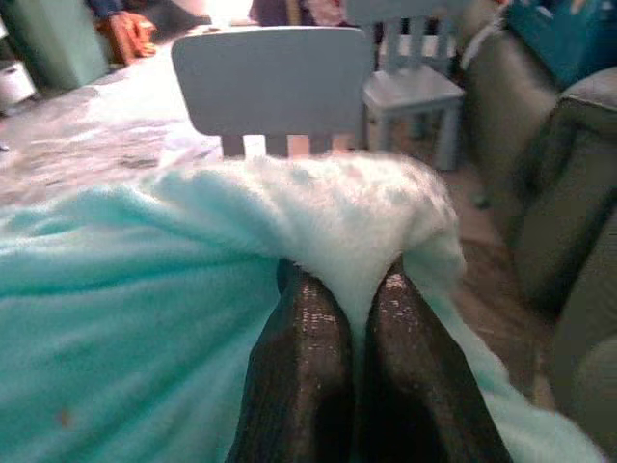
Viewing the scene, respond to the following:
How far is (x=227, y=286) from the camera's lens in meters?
0.099

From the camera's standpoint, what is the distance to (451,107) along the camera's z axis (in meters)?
1.146

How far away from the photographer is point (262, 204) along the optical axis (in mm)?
91

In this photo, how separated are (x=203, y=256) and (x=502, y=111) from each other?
974mm

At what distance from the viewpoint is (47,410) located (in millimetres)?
86

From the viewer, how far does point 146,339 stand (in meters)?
0.094

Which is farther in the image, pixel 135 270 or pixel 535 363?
pixel 535 363

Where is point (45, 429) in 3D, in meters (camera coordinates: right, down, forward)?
(-0.057, 0.043, 0.084)

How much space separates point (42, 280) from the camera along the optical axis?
3.84 inches

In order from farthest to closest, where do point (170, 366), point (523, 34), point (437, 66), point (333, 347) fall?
point (437, 66) → point (523, 34) → point (170, 366) → point (333, 347)

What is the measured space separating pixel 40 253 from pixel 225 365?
57 mm

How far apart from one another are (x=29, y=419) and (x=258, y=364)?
0.061 meters

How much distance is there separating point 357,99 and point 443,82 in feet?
2.156

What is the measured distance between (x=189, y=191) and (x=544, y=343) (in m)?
0.928

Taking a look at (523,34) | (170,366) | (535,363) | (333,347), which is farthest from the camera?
(523,34)

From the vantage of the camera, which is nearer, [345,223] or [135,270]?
[345,223]

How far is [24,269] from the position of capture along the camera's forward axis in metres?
0.098

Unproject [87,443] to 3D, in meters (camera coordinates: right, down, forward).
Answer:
(-0.048, 0.046, 0.084)

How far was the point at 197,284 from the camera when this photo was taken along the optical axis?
0.325ft

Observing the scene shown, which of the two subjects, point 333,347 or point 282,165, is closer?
point 333,347

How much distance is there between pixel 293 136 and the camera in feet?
2.359

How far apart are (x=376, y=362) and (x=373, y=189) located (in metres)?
0.043

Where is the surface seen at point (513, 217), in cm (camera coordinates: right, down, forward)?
(46.2, -2.5, 88.7)
